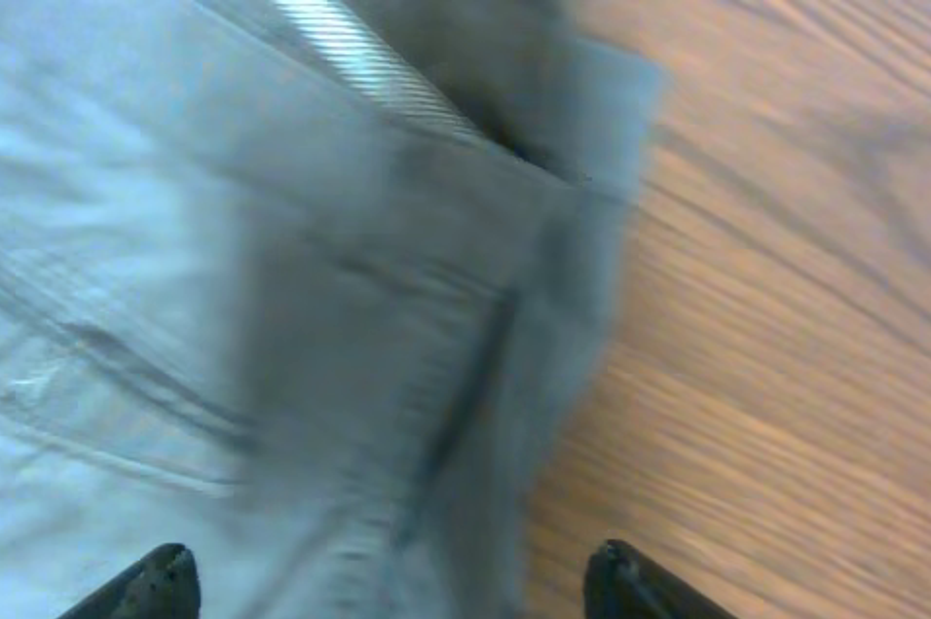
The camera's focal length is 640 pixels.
In the gripper's frame of reference, is the grey cloth seen at column 187, row 304 up or down from the jaws' axis, and how much?
=> Up by 0.004m.
Operator question: is the grey cloth seen at column 187, row 304 to the gripper's left in this view?
A) No
B) Yes
=> B)
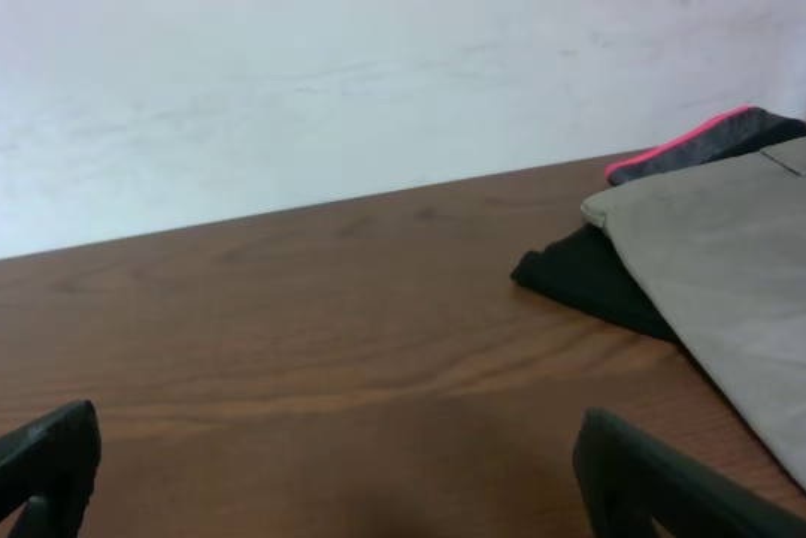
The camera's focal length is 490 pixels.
Operator question: is the grey cloth seen at column 711, row 226 to the gripper's left in this view?
A) No
B) Yes
=> A)
